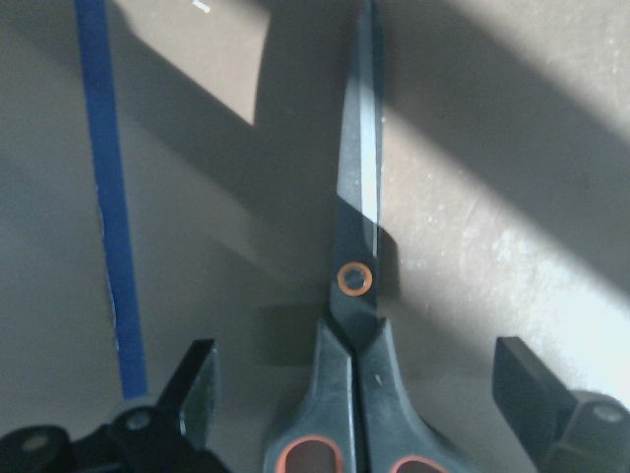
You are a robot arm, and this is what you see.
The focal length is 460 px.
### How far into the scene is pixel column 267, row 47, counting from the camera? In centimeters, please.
About 13.7 centimeters from the camera.

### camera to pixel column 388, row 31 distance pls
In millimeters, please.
133 millimeters, roughly.

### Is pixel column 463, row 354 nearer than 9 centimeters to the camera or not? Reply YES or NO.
NO

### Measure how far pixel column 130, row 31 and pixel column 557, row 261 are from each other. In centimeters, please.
The distance is about 14.8 centimeters.

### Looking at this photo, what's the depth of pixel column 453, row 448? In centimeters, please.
Pixel column 453, row 448 sits about 14.9 centimeters away.

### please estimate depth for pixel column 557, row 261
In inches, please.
It's about 5.6 inches away.

